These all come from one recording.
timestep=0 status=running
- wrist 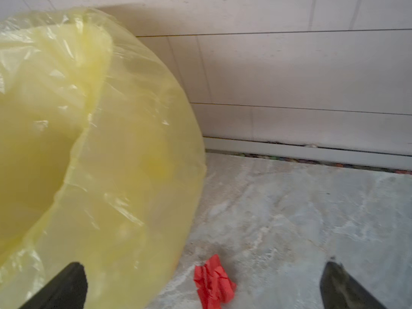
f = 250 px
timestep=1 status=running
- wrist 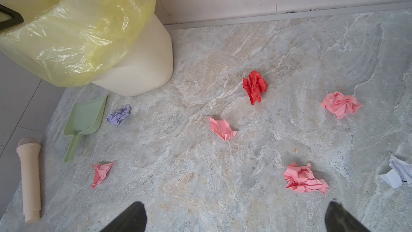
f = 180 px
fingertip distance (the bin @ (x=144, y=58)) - 42.4 centimeters
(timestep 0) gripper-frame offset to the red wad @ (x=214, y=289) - 2.4 centimeters right; 21.4 centimeters down; 13.7 centimeters forward
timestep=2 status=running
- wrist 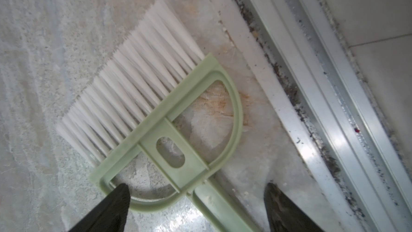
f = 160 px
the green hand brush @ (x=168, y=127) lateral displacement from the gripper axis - 1.4 centimeters left
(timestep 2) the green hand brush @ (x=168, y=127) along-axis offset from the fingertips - 2.1 centimeters
